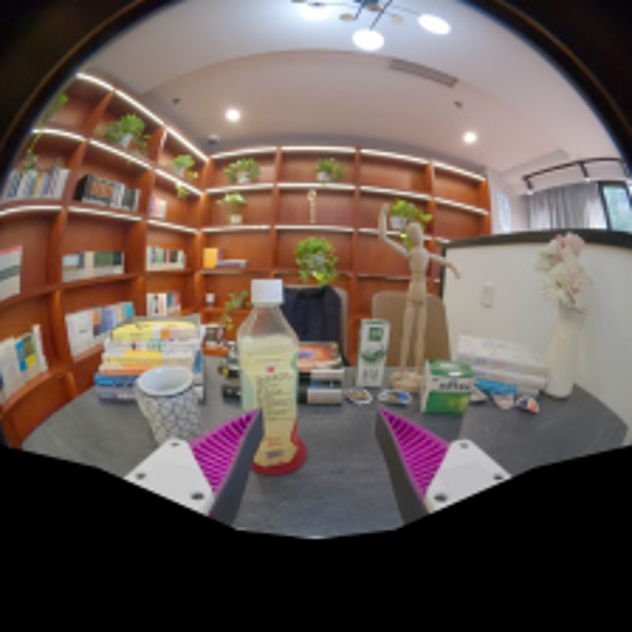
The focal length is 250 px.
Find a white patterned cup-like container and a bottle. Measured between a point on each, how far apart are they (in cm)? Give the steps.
White patterned cup-like container: pixel (165, 396), depth ≈ 22.9 cm
Bottle: pixel (266, 342), depth ≈ 21.0 cm
Offset in the image plane ≈ 14.6 cm
Depth offset = 22.9 - 21.0 = 1.9 cm
Distance = sqrt(offset in the image plane^2 + depth offset^2) = sqrt(14.6^2 + 1.9^2) = 14.7 cm
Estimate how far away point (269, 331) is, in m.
0.214
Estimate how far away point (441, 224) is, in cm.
225.6
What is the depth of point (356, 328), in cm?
248.5
